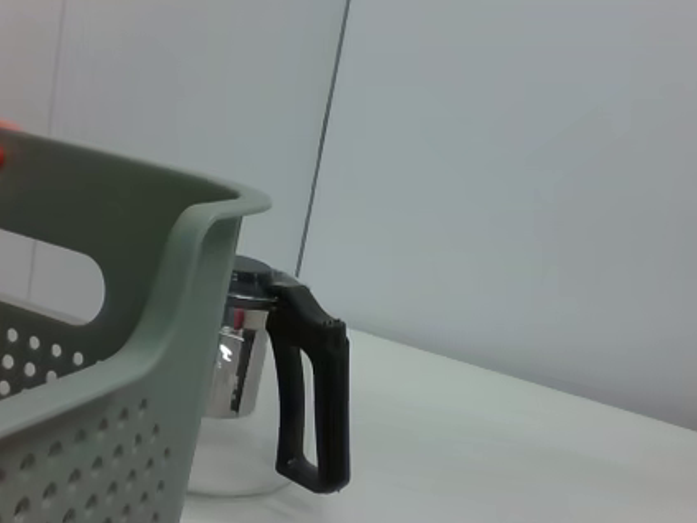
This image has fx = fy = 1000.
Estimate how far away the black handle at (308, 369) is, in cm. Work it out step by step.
Physical span ≈ 10.6 cm
Edge pixels: (307, 287), (310, 490)
Span in pixels = √((310 - 307)² + (490 - 287)²) = 203 px
Distance = focal length × physical span / span in pixels = 1000 × 10.6 / 203 = 52.2 cm
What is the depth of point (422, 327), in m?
0.93
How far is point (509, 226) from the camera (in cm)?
88.6
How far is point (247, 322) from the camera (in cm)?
52.4
